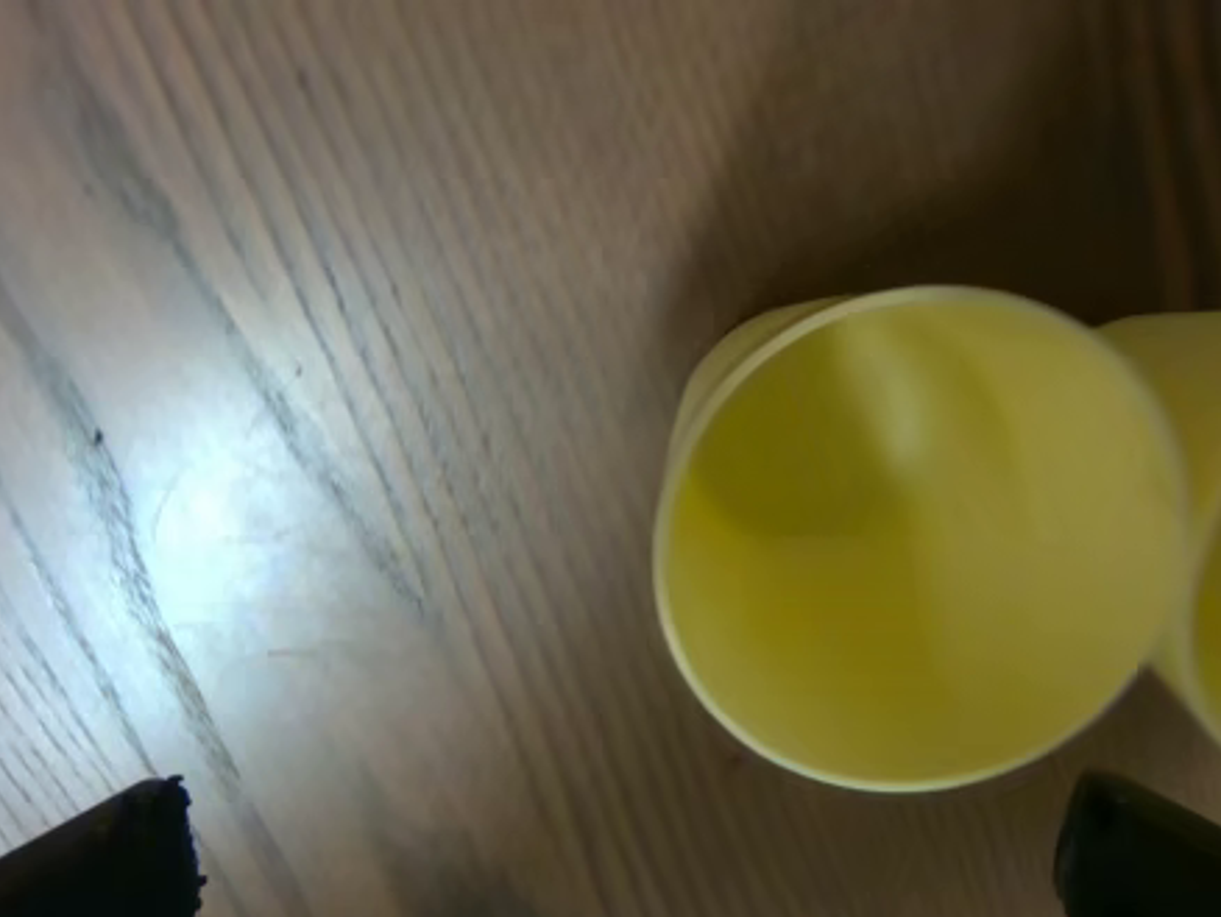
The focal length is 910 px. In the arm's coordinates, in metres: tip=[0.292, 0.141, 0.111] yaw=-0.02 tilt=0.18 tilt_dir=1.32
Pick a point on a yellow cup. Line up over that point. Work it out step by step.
Yellow cup: at (921, 567)
Going straight down, the gripper lands at: (584, 498)
Gap right in the picture ≈ 0.072 m
Gap up in the picture ≈ -0.008 m
Picture right, in the arm's axes = (cos(yaw), sin(yaw)) = (cos(-0.02), sin(-0.02)) = (1.000, -0.020)
Picture up, in the arm's axes = (-sin(yaw), cos(yaw)) = (0.020, 1.000)
Move = gap right × picture right + gap up × picture up = 0.072 × (1.000, -0.020) + (-0.008) × (0.020, 1.000) = (0.072, -0.009) m
New position = tip + move = (0.292, 0.141) + (0.072, -0.009) = (0.364, 0.132) m
Distance to move = √(0.072² + (-0.009)²) = 0.073 m
Lined up already (within 0.02 m)? 0.073 ≥ 0.02, so no
